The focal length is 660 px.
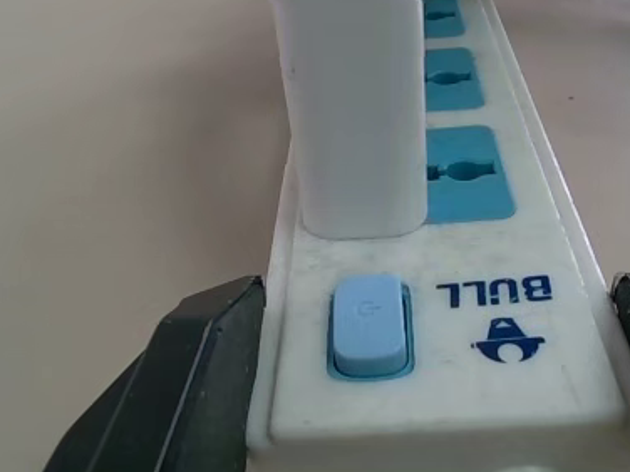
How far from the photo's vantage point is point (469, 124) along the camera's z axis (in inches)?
5.90

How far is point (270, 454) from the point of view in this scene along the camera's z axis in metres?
0.092

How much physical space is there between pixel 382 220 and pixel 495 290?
2.4 cm

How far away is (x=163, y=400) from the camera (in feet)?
0.231

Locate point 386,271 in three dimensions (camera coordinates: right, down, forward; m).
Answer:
(0.013, 0.006, 0.114)

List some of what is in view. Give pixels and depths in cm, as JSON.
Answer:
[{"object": "charger", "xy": [349, 77], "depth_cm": 10.2}, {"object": "strip", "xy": [508, 297], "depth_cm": 10.5}, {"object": "blue switch", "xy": [369, 328], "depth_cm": 9.9}]

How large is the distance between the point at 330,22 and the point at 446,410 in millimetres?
58

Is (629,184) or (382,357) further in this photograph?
(629,184)

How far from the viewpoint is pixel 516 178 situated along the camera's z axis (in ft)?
0.430

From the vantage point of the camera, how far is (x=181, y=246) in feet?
0.564

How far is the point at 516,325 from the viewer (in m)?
0.100

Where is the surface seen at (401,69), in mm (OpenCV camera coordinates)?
(14, -26, 103)

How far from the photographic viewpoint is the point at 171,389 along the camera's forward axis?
7.2cm

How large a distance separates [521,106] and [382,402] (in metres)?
0.091

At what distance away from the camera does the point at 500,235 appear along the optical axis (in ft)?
0.386

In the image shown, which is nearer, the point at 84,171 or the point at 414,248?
the point at 414,248

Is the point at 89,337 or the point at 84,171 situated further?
the point at 84,171
